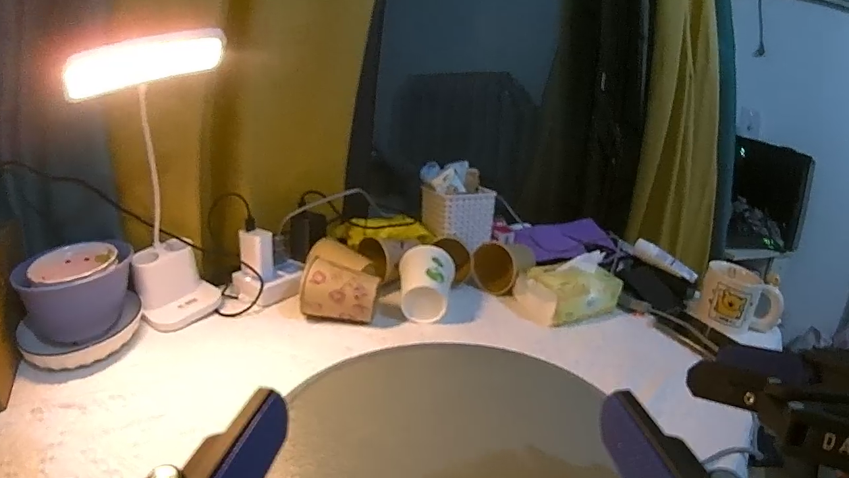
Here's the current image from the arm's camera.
Suppose the planner flips the frame vertically. Which side, right or left, holds the lit desk lamp?
left
Suppose the image is cut in two down the middle and only the left piece is saved. Is the lit desk lamp in the saved piece?
yes
Sweeping a ruler's edge bottom-to-top across the picture, which object does it meet first, the charger strip or the lit desk lamp?
the charger strip
If a gradient fades the image to black at its bottom edge, which of the charger strip or the lit desk lamp would be dimmed more?
the charger strip
Would taping a card over the right half of the image leave the charger strip mostly uncovered?
yes
If a sonar at the camera pinged, whose echo would come back last, the lit desk lamp or the patterned brown cup?
the patterned brown cup
